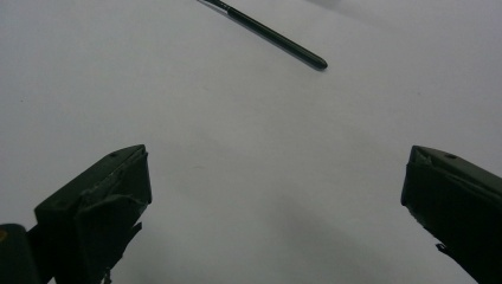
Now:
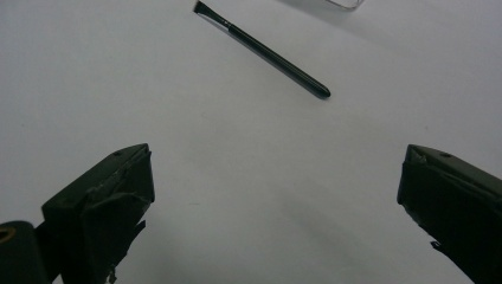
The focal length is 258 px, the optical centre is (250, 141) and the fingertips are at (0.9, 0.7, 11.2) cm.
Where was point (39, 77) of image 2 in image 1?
[39, 58]
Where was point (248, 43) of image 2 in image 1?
[247, 23]
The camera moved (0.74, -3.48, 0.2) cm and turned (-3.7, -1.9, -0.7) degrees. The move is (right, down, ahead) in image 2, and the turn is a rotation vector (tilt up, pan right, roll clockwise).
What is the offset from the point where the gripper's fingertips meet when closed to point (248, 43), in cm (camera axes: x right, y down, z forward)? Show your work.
Same point in image 1: (247, 23)
Lens distortion: small
With the camera's turn undone = (247, 23) rotated by (3.7, 1.9, 0.7) degrees = (257, 2)
Parallax in y = 2 - 43 = -41 px
Pixels from centre = 2 - 141 = -139 px
Depth = (focal length * move down - pixels from centre * move ahead) / parallax = (258 * (-3.48) - (-139) * 0.2) / (-41) = (-897.84 - (-27.8)) / (-41) = -870.04 / (-41) = 21.2 cm
Right of the camera = (x - centre x) * depth / focal length = (248 - 250) * 21.2 / 258 = -0.2 cm
Down from the camera = (y - centre y) * depth / focal length = (43 - 141) * 21.2 / 258 = -8.1 cm
From the fingertips = (right, down, depth) - fingertips = (-0.2, -8.1, 21.2) - (0.9, 0.7, 11.2) = (-1.1, -8.8, 10.0) cm
Would the fingertips close on that exact spot? no
